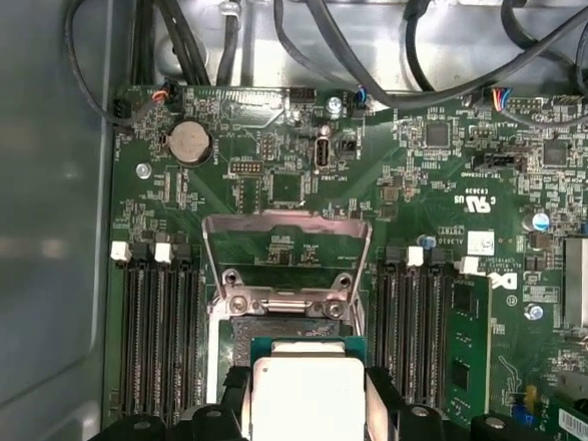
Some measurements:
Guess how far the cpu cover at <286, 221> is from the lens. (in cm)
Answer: I'd estimate 19.6 cm.
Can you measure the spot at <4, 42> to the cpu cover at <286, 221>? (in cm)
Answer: Roughly 12.8 cm in a straight line.
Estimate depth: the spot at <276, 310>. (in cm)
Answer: Depth: 18.7 cm.
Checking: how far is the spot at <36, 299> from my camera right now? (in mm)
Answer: Close to 146 mm.
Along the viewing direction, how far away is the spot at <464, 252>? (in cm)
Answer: Looks like 19.6 cm.
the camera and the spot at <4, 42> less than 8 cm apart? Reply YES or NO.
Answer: NO
